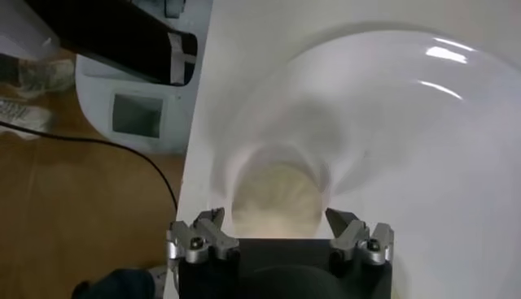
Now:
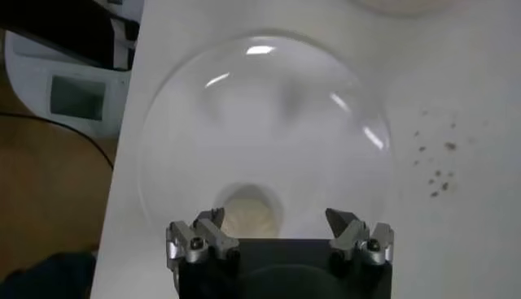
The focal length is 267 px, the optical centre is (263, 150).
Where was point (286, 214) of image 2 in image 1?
[410, 282]
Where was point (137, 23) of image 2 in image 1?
[195, 36]
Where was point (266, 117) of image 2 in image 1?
[376, 143]
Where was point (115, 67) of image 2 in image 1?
[172, 82]
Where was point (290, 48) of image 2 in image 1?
[414, 45]
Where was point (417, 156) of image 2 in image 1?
out of view
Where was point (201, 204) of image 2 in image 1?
hidden
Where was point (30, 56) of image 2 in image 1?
[96, 76]
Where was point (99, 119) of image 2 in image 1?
[157, 135]
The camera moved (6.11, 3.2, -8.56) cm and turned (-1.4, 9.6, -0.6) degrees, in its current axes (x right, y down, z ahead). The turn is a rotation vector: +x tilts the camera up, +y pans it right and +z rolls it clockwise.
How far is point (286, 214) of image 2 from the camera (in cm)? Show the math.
In image 1: (410, 282)
Lens distortion: small
Without the rotation = (410, 282) rotated by (1.4, -9.6, 0.6) degrees = (354, 266)
Parallax in x = 354 - 286 = 68 px
Pixels from centre = 354 - 263 = 91 px
Depth = (focal length · move right - pixels from centre · move ahead) / parallax = (267 · 6.11 - 91 · (-8.56)) / 68 = (1631.37 - (-778.96)) / 68 = 2410.33 / 68 = 35.4 cm
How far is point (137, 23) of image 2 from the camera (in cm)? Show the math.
In image 1: (195, 36)
Lens distortion: small
Without the rotation = (195, 36) rotated by (1.4, -9.6, 0.6) degrees = (145, 20)
Parallax in x = 145 - 137 = 8 px, too small to triangulate
Depth ≈ 86.1 cm
